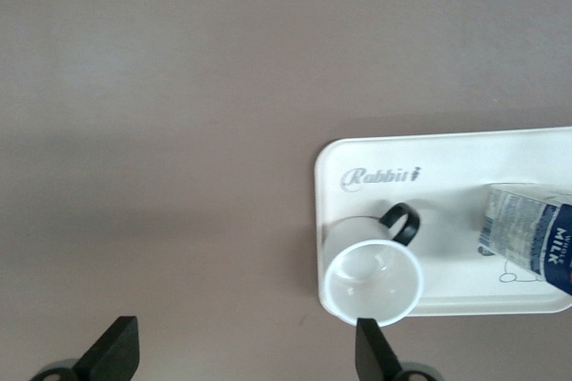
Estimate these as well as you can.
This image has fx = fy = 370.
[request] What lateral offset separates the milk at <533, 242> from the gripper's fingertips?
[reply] 24.2 cm right
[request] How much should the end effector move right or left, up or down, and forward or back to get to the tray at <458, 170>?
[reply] 21.8 cm right; 7.2 cm up; 25.0 cm forward
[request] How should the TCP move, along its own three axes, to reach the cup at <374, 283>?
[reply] 13.5 cm right; 6.4 cm down; 27.3 cm forward
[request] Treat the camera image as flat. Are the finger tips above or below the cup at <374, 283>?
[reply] below
